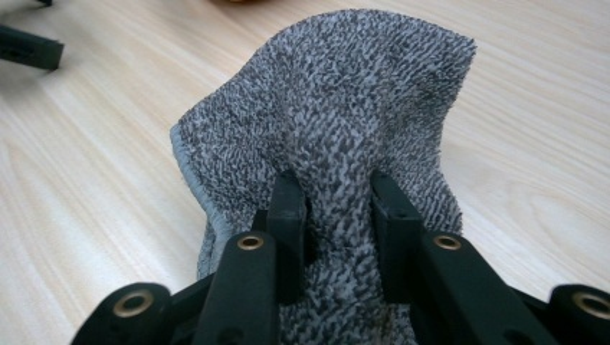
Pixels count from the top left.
Operator: Using depth, how far is the spot at pixel x=275, y=236 from the spot at pixel x=357, y=132, in centimetres? Tell me briefly.
Robot: 3.5 cm or so.
Operator: Using depth, how far is the spot at pixel x=225, y=209 from the spot at pixel x=463, y=132, in centimetres? Tell me briefly.
Robot: 16.7 cm or so.
Operator: Using depth, how far is the spot at pixel x=206, y=193 from the spot at pixel x=58, y=69, in centimetres? Tell me briefly.
Robot: 22.6 cm or so.
Operator: What's the z-distance of the spot at pixel x=275, y=236 from the camera, in centimetres? Tell me briefly.
Robot: It's 7.3 cm away.
